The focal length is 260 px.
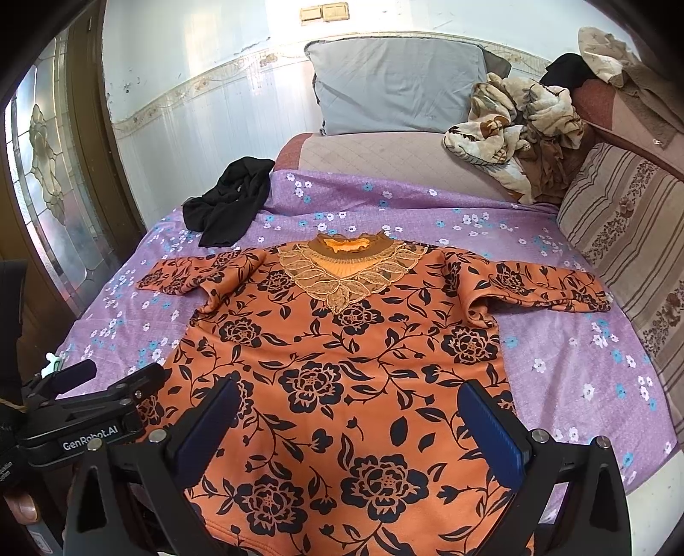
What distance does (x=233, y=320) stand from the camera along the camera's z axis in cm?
40.1

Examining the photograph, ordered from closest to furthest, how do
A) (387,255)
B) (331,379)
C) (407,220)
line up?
(331,379) < (387,255) < (407,220)

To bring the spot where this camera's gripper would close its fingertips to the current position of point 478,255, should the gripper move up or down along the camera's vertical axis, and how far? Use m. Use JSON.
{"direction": "up", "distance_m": 0.115}

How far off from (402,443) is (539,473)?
8.23 inches

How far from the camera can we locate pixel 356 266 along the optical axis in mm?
486

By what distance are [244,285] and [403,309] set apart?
0.297 m

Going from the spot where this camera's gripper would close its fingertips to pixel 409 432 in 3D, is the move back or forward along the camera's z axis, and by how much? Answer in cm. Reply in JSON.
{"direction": "forward", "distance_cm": 11.2}

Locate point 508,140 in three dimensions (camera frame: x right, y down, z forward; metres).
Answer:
(0.465, -0.458, 0.547)

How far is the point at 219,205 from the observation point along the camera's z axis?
25.47 inches

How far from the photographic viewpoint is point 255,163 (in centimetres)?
72.9

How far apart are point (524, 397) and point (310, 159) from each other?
2.439 ft

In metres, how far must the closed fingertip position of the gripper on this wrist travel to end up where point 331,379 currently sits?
0.186

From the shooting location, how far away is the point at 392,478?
207 mm

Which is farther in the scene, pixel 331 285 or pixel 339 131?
pixel 339 131

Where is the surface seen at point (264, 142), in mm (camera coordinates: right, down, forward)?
(-319, -619, 865)

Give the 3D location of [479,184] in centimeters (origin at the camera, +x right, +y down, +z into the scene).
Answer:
(36.9, -32.2, 61.1)

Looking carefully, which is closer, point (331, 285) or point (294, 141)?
point (331, 285)

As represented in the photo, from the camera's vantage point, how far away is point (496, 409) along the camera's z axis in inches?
3.17

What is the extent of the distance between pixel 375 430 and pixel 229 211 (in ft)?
2.166

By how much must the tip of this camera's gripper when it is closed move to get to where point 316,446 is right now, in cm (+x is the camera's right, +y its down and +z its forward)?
(-3.1, 11.2, 10.9)

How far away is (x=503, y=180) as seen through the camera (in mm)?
583

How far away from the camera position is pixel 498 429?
7.2 cm

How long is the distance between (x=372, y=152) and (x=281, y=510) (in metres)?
0.782

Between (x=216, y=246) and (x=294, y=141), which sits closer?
(x=216, y=246)

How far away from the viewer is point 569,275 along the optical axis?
396mm

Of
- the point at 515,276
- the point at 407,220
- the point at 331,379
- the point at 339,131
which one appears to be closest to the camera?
the point at 331,379

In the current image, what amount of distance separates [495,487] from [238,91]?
126.4 cm
